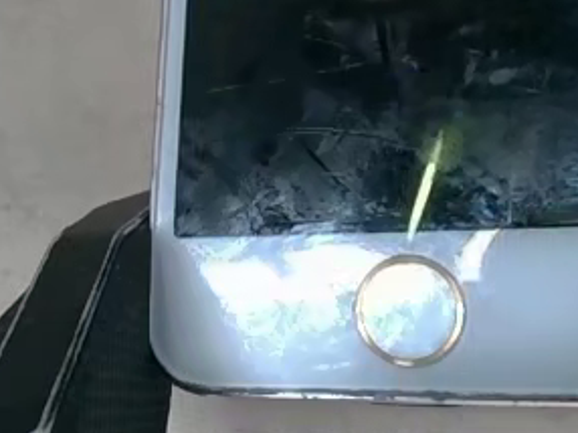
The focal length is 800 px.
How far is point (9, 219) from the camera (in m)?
0.105
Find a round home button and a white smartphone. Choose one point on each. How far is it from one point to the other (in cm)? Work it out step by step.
Round home button: at (407, 298), depth ≈ 7.6 cm
White smartphone: at (429, 172), depth ≈ 7.9 cm
Offset in the image plane ≈ 1.2 cm
Depth offset = 7.9 − 7.6 = 0.3 cm
Straight-line distance = √(offset in the image plane² + depth offset²) = √(1.2² + 0.3²) = 1.2 cm
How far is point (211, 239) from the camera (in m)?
0.080
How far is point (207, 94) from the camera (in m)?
0.084
